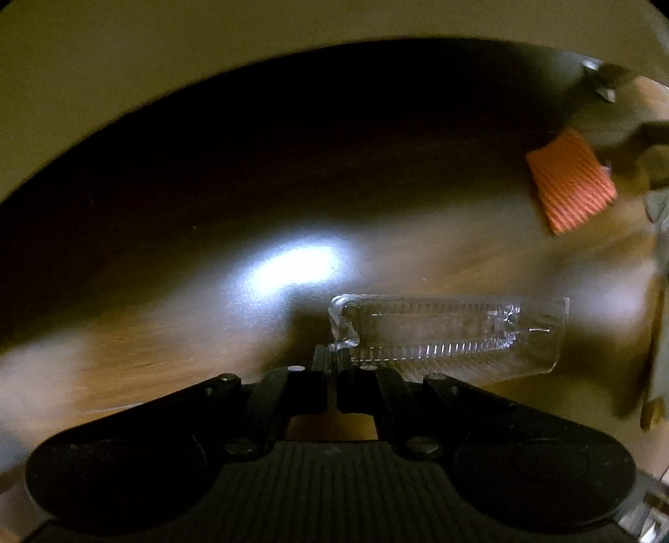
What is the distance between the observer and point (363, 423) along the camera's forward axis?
0.27m

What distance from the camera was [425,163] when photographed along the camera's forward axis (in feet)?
0.85

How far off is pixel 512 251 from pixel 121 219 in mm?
363

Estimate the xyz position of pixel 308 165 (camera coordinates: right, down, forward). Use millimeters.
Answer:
(-19, -93, 248)

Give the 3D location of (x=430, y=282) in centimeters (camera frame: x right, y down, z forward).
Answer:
(8.7, 0.4, 26.2)

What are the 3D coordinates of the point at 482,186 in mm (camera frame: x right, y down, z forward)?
(146, -88, 266)

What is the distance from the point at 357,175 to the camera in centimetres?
25.3

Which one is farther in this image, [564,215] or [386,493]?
[564,215]

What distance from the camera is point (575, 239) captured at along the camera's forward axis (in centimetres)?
27.9

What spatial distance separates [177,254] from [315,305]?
0.399 ft

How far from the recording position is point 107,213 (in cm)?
22.1

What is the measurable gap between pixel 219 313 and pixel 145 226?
0.323ft

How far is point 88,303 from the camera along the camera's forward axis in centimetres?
21.9

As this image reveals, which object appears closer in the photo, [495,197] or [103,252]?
[103,252]

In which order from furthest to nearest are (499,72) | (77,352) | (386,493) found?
(499,72)
(77,352)
(386,493)

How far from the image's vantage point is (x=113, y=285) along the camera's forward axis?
224 mm

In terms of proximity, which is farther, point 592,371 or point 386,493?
point 592,371

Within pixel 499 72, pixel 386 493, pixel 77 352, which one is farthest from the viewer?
pixel 499 72

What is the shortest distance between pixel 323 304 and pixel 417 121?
0.621 feet

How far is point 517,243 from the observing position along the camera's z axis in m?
0.27

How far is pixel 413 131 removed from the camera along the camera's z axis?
0.26 meters

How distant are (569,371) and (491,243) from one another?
201 mm

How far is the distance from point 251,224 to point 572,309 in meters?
0.35
